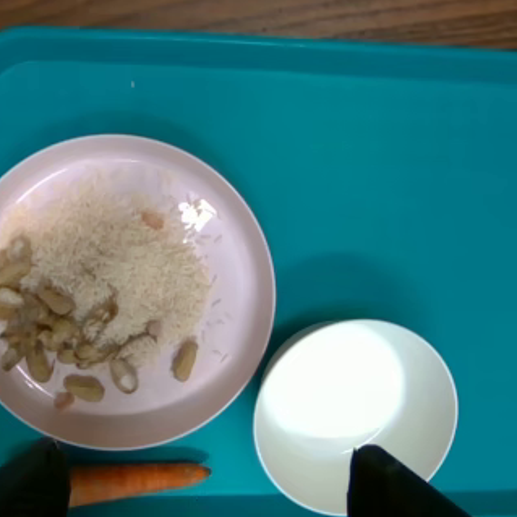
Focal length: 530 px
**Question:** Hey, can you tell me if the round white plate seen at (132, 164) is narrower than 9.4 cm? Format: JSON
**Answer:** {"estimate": false}

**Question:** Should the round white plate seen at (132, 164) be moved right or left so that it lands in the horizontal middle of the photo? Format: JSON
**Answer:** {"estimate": "right"}

